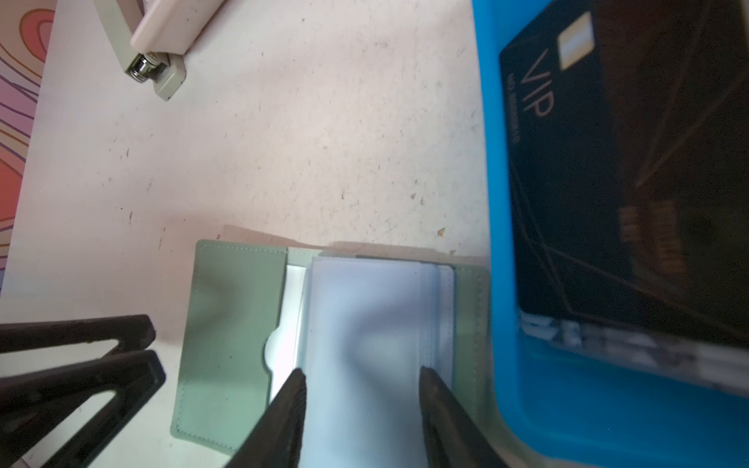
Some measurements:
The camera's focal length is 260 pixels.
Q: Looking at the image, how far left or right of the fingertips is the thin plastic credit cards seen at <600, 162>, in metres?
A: 0.063 metres right
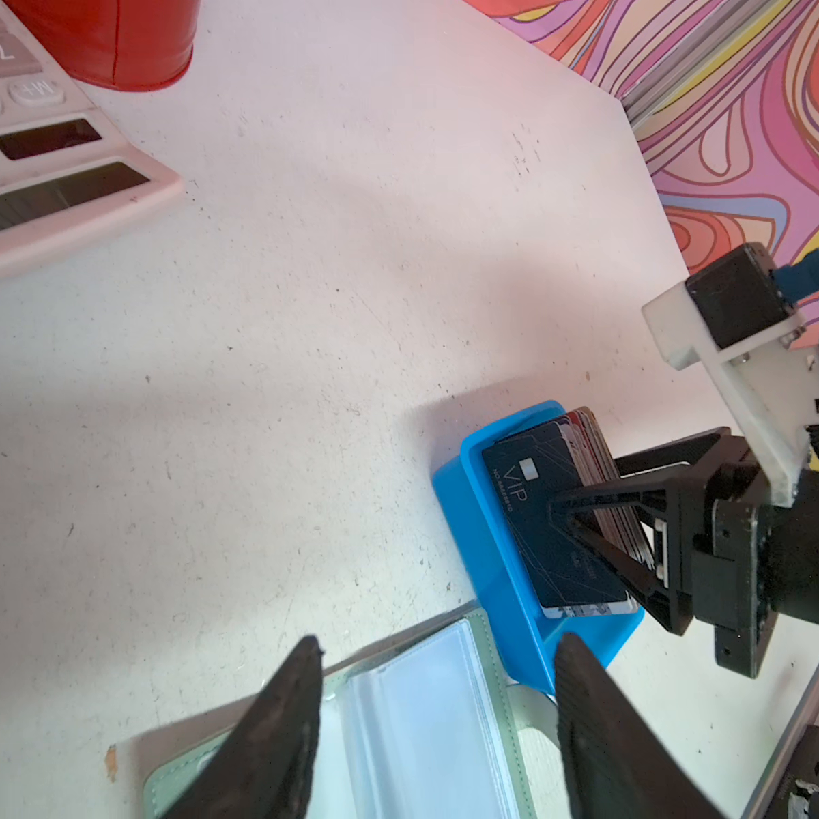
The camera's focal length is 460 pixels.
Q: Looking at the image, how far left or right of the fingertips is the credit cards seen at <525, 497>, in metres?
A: 0.048 metres right
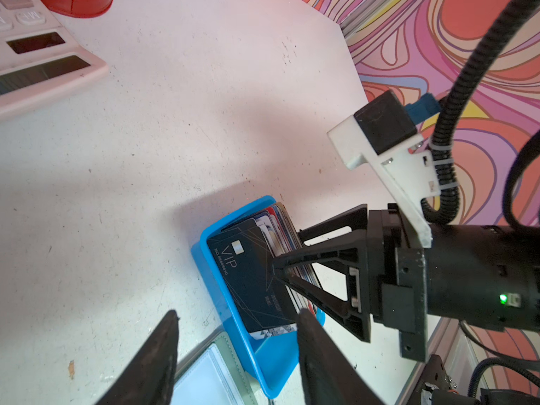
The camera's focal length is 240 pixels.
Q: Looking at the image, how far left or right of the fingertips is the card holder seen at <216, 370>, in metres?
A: 0.017 metres left
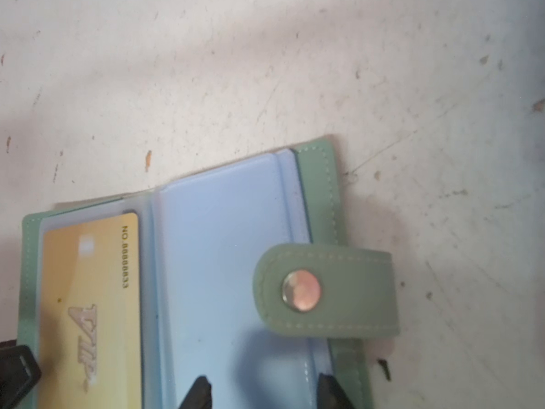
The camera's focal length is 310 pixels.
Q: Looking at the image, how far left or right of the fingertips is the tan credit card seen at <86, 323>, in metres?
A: 0.074 metres left
